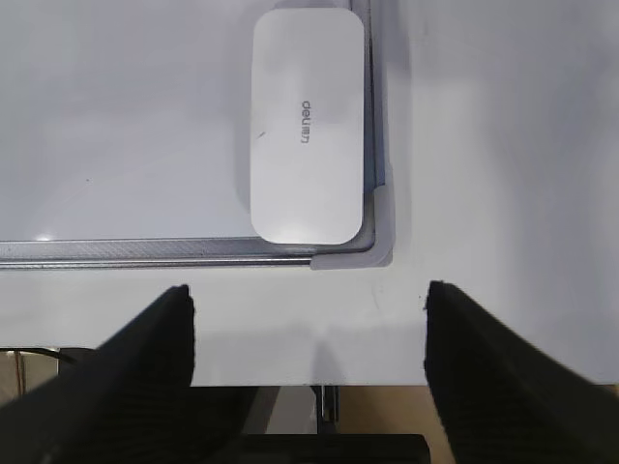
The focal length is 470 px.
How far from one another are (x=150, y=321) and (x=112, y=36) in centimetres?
26.3

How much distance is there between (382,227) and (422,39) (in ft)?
0.398

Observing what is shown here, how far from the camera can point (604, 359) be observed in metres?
0.283

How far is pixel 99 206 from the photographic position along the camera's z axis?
0.976 feet

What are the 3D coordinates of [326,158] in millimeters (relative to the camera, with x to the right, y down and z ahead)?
(8, -31, 257)

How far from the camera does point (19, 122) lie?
0.304 metres

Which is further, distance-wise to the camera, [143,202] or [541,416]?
[143,202]

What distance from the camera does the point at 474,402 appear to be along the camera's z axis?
0.092 meters

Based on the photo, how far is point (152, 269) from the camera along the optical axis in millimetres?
297

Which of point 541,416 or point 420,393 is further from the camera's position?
point 420,393

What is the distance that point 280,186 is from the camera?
0.850ft

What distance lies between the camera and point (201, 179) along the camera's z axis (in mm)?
296

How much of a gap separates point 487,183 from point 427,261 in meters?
0.060

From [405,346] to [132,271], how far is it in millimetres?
176

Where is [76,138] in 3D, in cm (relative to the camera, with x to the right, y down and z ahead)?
(-14.8, -4.8, 30.1)

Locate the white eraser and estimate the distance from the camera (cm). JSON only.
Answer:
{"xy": [307, 127], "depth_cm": 26.0}

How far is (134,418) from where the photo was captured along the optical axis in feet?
0.274
